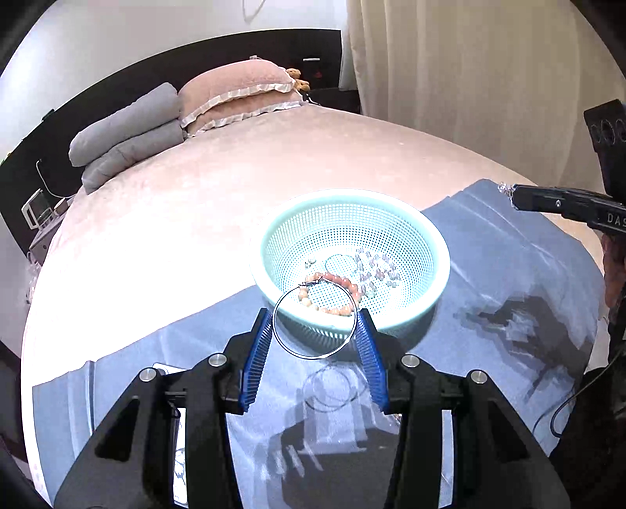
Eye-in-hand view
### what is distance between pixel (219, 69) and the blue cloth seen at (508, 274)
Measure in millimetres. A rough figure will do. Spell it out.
one thousand five hundred twenty-five millimetres

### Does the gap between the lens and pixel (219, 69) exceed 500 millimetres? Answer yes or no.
yes

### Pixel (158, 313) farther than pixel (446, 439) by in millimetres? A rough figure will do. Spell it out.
one hundred twenty-nine millimetres

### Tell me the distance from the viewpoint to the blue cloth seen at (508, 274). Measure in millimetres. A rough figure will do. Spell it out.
two hundred seventy-nine millimetres

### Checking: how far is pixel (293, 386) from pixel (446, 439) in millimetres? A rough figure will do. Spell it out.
one hundred sixty-six millimetres

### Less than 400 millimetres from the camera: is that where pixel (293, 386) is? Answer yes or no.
yes

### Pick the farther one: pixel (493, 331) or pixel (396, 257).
pixel (396, 257)

